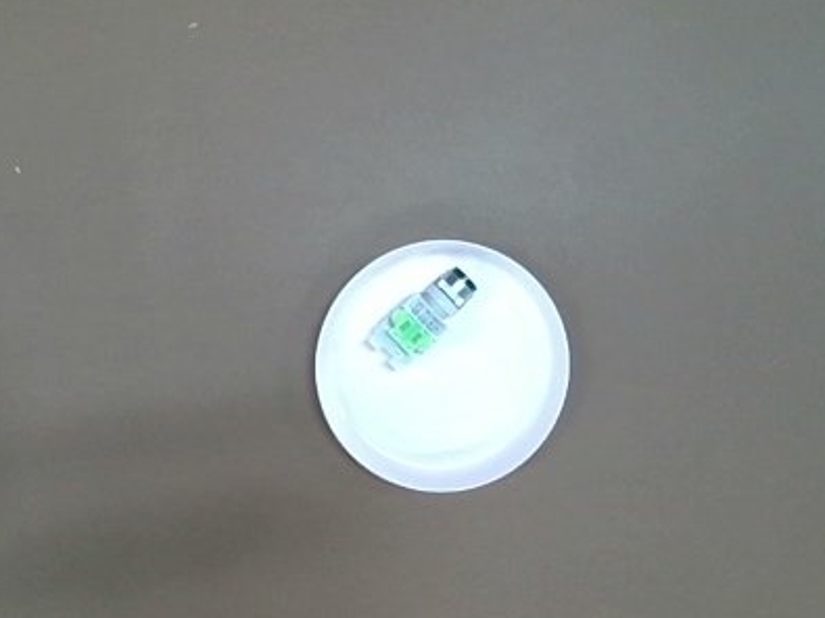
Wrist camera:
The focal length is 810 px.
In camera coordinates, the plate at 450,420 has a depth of 60.4 cm.
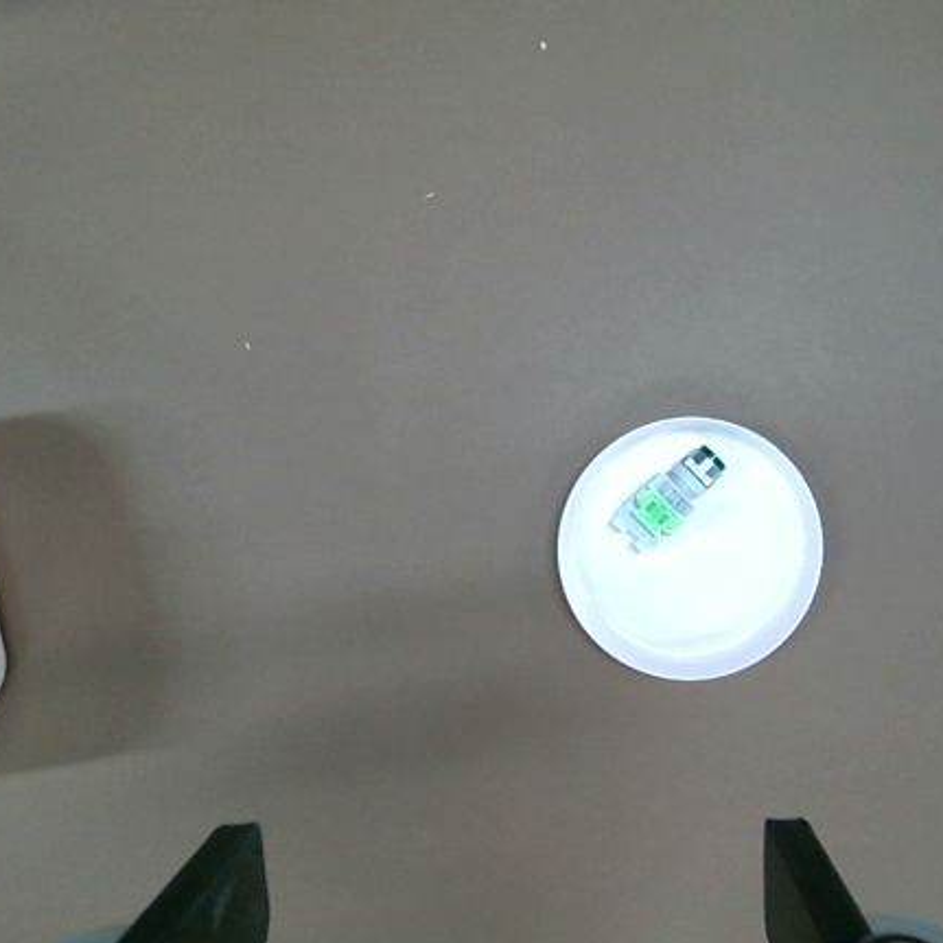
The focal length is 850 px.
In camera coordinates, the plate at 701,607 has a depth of 60.5 cm.
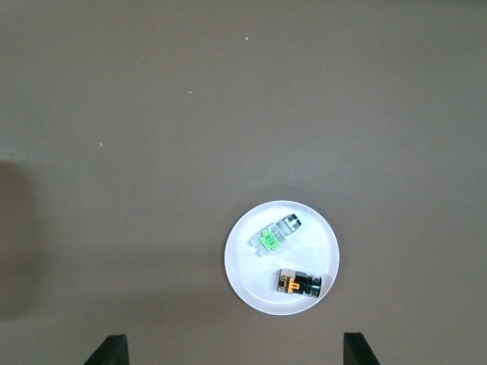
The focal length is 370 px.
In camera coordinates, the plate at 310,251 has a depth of 59.8 cm.
